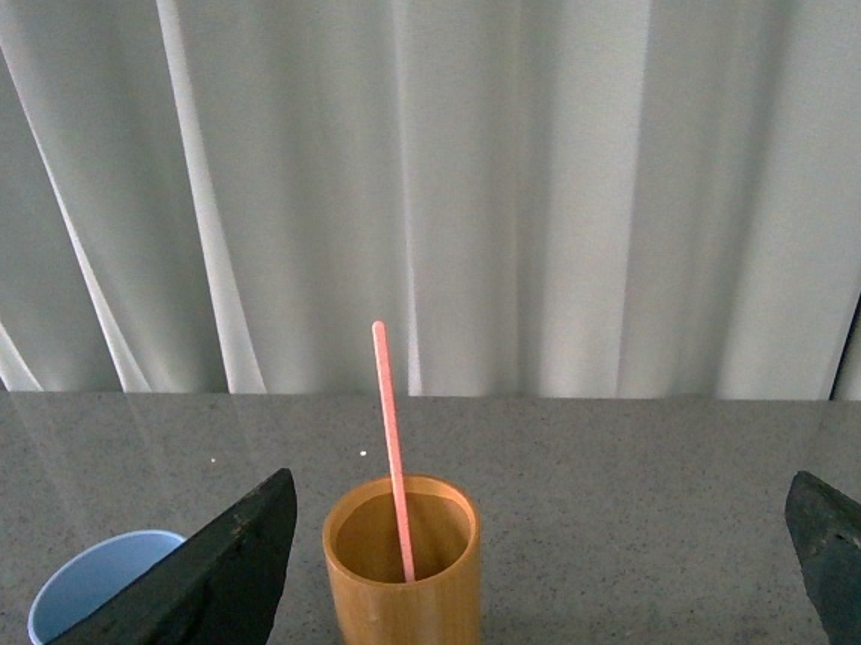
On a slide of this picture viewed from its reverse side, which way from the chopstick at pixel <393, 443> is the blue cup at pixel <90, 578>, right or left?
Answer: Right
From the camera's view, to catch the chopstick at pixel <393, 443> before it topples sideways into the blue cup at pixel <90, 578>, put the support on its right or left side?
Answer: Left
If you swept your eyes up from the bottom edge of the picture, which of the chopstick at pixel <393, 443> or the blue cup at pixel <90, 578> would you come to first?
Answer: The blue cup
